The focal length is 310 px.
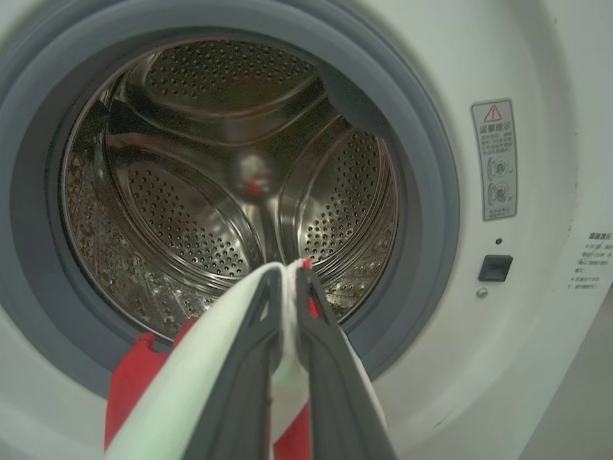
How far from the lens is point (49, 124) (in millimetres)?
192

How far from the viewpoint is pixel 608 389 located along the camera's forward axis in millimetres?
742

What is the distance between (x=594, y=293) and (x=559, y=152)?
0.123 metres

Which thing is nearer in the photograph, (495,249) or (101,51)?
(101,51)

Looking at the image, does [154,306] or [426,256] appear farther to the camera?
[154,306]

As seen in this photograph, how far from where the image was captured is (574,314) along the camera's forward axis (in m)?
0.244

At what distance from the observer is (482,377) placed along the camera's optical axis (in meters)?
0.264

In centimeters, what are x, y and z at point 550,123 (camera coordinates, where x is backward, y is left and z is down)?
(-19.9, -15.5, -6.8)

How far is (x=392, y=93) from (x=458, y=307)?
175 millimetres

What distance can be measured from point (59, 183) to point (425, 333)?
0.326m

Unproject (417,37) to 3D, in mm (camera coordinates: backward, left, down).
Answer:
(-181, -64, -110)

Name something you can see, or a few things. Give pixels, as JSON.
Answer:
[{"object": "steel drum", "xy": [197, 211]}]

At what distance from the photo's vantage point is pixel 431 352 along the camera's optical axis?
0.876ft

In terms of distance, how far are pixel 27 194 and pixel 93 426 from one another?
20.7 cm

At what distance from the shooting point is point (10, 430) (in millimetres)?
234

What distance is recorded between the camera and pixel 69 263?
0.884 feet

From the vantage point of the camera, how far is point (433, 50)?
185 mm
